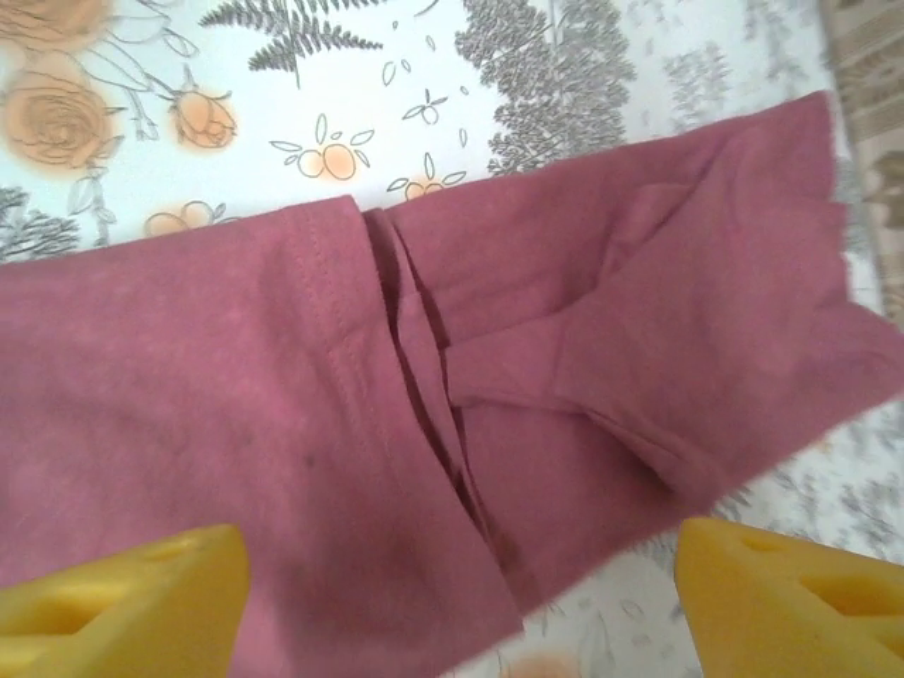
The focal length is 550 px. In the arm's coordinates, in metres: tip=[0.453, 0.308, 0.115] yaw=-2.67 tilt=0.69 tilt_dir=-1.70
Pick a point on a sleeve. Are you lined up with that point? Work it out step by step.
Sleeve: pixel (592, 375)
Spot straight below the gripper: (347, 488)
Error right in the picture: about 0.085 m
Error up in the picture: about 0.034 m
Picture right, in the arm's axes = (cos(yaw), sin(yaw)) = (cos(-2.67), sin(-2.67)) = (-0.891, -0.454)
Picture up, in the arm's axes = (-sin(yaw), cos(yaw)) = (0.454, -0.891)
Move = error right * picture right + error up * picture up = 0.085 * (-0.891, -0.454) + 0.034 * (0.454, -0.891) = (-0.060, -0.069) m
Goal = tip + move = (0.453, 0.308) + (-0.060, -0.069) = (0.393, 0.239) m
Length of the move = sqrt((-0.060)^2 + (-0.069)^2) = 0.091 m
Lined up (within 0.02 m)? 0.091 >= 0.02, so no
